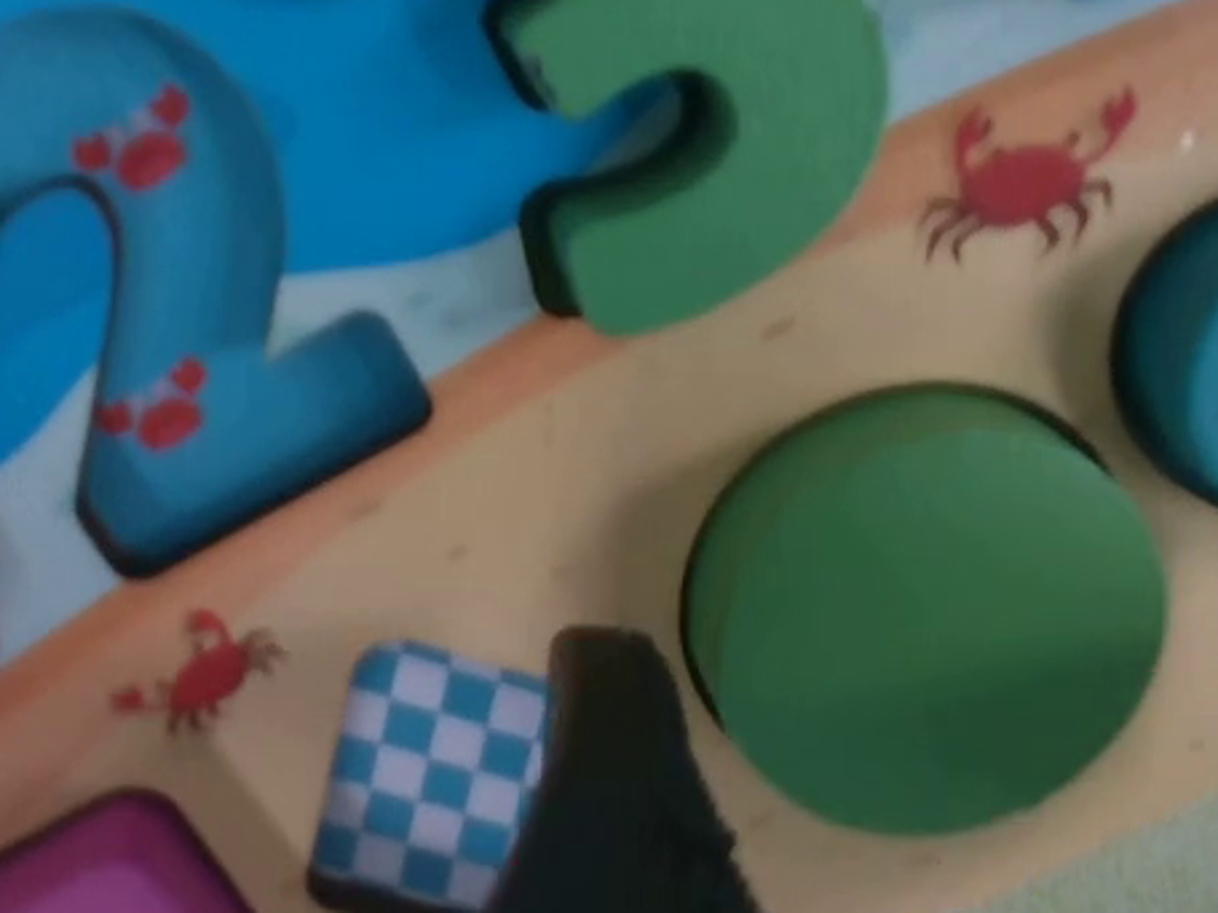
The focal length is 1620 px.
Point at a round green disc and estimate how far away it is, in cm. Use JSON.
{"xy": [922, 622], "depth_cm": 11.8}
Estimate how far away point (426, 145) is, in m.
0.11
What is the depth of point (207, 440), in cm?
12.0
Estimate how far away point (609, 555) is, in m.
0.12
